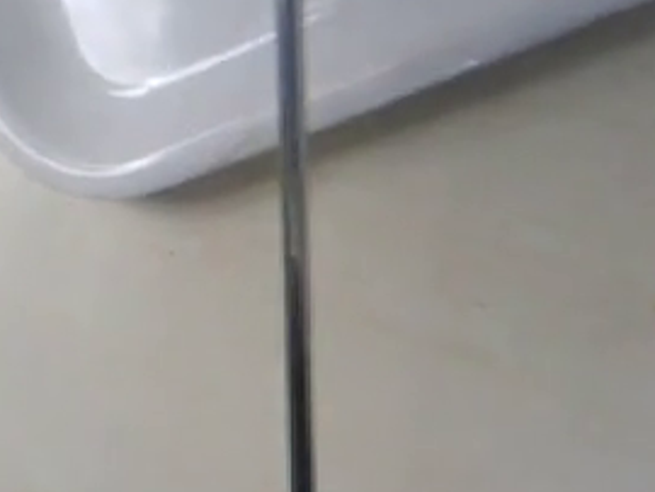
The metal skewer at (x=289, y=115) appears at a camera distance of 193 mm.
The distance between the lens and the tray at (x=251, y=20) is 202 mm.
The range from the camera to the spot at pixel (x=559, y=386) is 188 mm.
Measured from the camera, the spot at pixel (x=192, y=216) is 212 mm away.
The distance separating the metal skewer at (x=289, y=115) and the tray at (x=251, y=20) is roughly 21 mm.
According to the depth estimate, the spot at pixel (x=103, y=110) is 213 mm from the camera.
